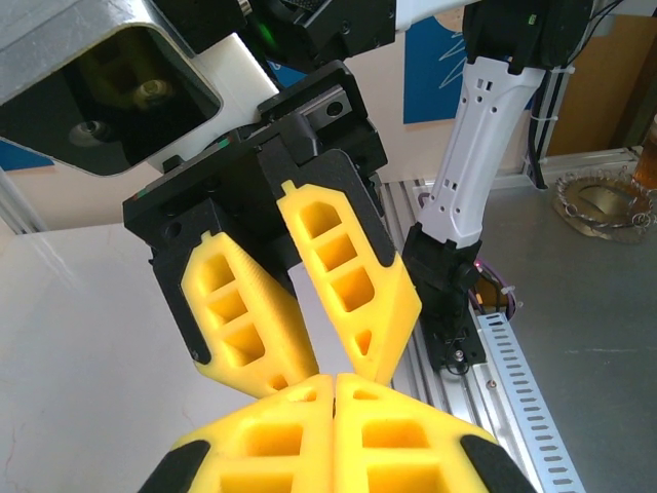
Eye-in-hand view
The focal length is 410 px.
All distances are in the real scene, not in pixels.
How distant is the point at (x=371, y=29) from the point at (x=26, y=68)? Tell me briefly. Looks like 17.1 centimetres.
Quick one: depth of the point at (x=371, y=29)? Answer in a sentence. It's about 20.6 centimetres away.
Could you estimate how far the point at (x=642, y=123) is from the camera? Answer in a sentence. The point at (x=642, y=123) sits about 93.3 centimetres away.
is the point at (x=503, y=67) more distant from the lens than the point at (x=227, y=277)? Yes.
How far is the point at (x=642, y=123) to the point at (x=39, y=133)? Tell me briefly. Just about 119.0 centimetres.
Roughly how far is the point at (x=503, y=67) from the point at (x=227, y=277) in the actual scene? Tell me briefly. About 34.5 centimetres apart.
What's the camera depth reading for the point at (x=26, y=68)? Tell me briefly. Estimated at 7.6 centimetres.
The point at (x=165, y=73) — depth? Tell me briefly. Looks like 9.1 centimetres.
